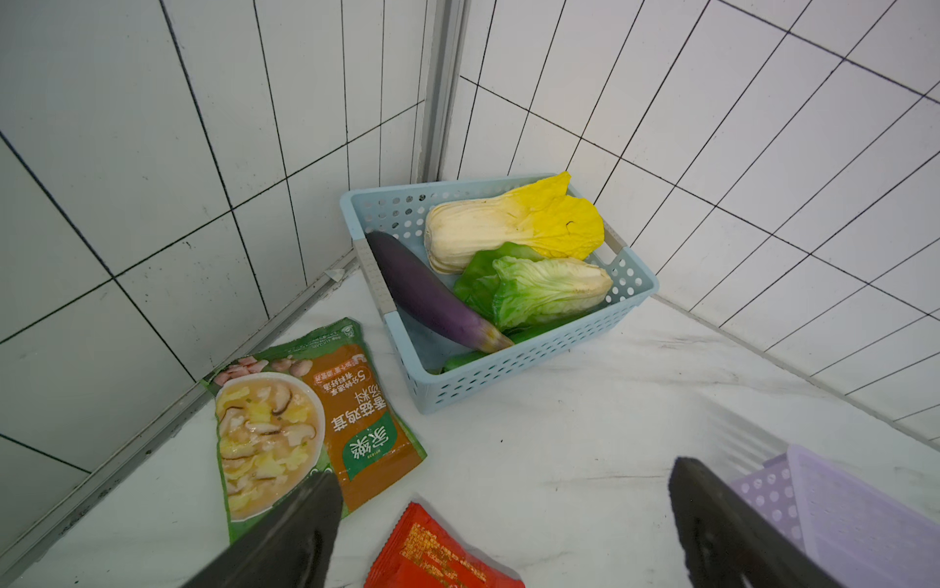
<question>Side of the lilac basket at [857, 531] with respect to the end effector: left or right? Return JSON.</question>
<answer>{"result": "right"}</answer>
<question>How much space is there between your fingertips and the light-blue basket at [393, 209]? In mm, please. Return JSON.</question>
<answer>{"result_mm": 309}</answer>
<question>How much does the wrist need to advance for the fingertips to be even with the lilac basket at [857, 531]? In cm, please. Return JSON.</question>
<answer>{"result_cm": 11.5}</answer>
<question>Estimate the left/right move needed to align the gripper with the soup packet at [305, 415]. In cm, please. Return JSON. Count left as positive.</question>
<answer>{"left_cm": 13.9}</answer>
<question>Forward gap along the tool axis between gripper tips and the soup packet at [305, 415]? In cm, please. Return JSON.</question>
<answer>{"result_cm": 12.5}</answer>
